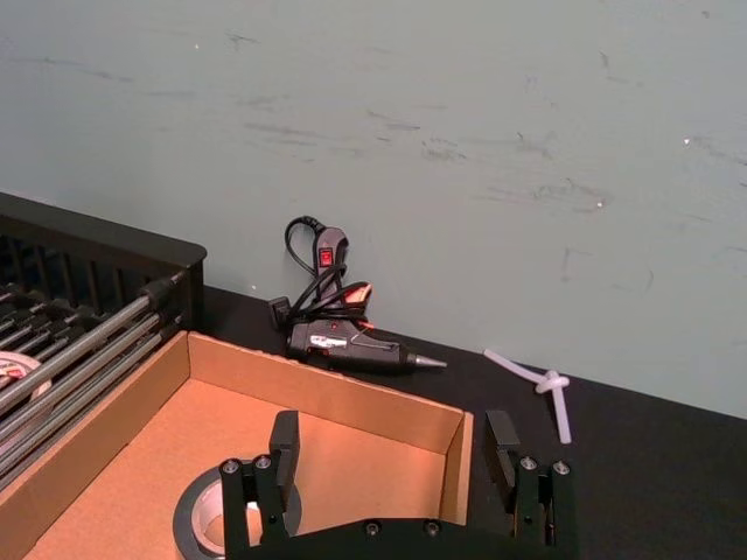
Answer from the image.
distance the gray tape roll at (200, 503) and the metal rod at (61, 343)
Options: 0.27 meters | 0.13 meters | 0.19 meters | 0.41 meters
0.19 meters
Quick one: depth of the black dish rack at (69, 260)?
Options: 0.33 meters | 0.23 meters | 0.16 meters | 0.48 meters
0.33 meters
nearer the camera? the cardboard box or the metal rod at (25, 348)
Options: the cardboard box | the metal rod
the cardboard box
